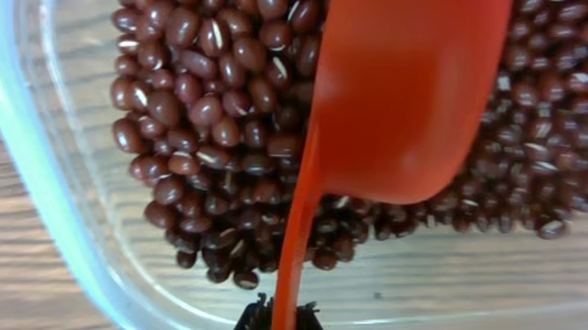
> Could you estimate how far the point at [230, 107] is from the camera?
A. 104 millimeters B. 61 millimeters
A
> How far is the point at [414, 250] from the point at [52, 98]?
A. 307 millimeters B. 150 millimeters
B
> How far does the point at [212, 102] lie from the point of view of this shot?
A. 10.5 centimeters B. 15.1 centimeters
A
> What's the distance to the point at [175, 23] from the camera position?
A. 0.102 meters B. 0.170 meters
A
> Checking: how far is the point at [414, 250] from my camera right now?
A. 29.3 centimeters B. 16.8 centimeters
B
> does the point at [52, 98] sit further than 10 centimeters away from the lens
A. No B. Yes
B
